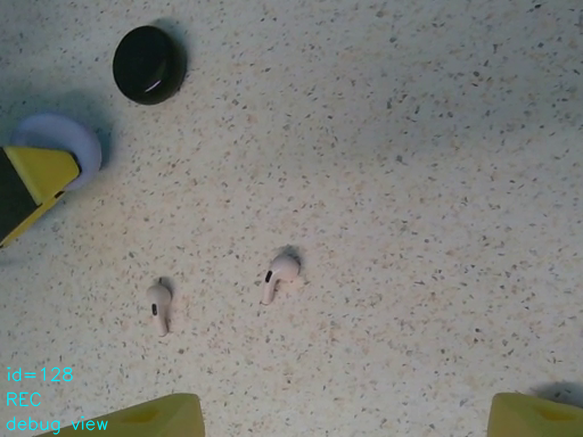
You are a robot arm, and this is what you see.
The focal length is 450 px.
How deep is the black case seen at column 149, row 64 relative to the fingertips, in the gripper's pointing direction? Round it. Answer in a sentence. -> Depth-wise, along the approach, the black case seen at column 149, row 64 lies in front of the fingers by 23 cm.
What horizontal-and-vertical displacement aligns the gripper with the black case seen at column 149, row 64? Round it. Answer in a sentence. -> To point right at the black case seen at column 149, row 64, I need to shift 12 cm left and 5 cm up.
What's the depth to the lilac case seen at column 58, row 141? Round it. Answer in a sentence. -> Looking through the camera, the lilac case seen at column 58, row 141 is about 28 cm away.
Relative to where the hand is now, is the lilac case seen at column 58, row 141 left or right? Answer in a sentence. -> Horizontally, the lilac case seen at column 58, row 141 is offset from the gripper to the left.
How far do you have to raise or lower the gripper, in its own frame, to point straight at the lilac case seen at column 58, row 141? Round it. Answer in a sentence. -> Aligning the fingers with the lilac case seen at column 58, row 141, as seen in the wrist camera, takes a vertical move of 1 cm up.
